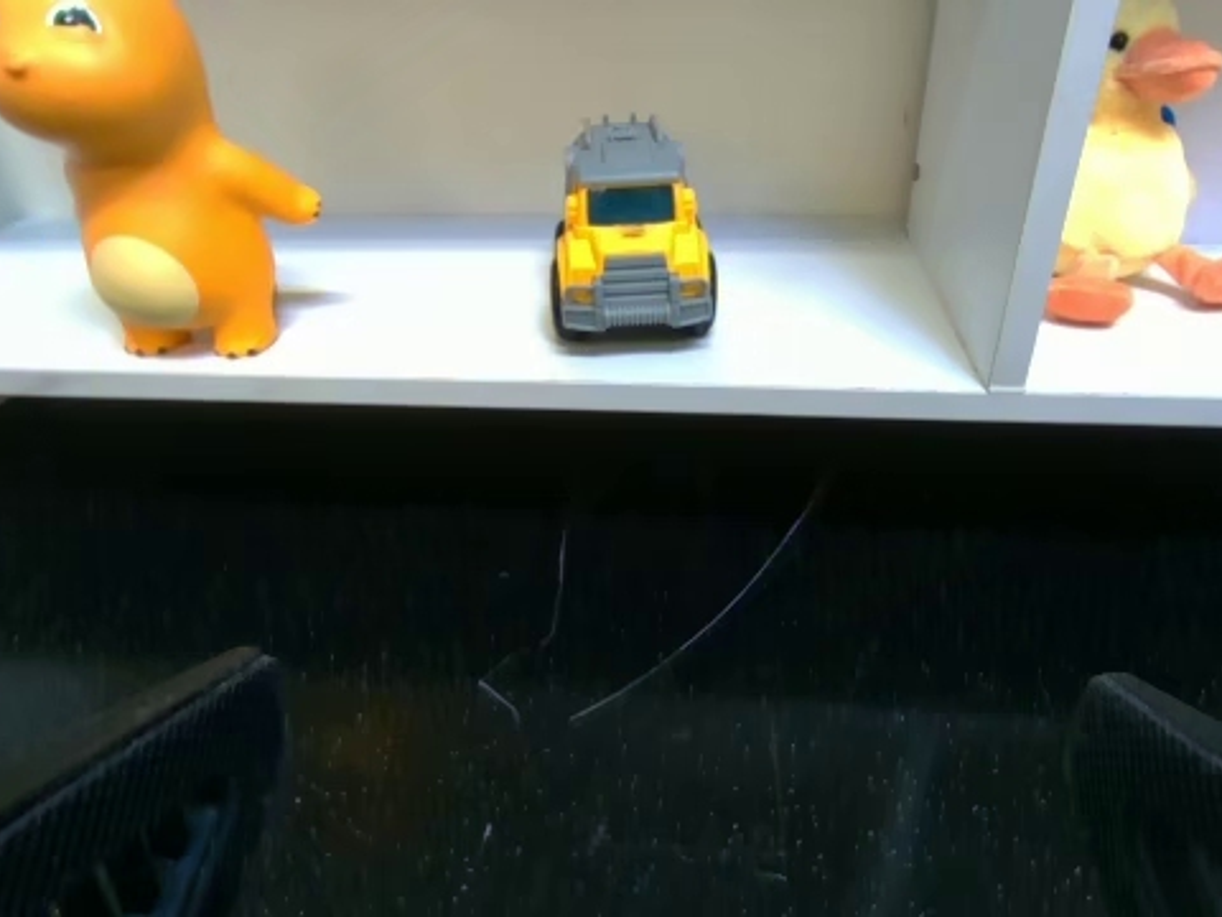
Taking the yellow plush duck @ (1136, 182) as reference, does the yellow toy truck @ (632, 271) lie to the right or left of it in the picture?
left
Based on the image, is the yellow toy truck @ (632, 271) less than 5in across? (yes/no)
yes
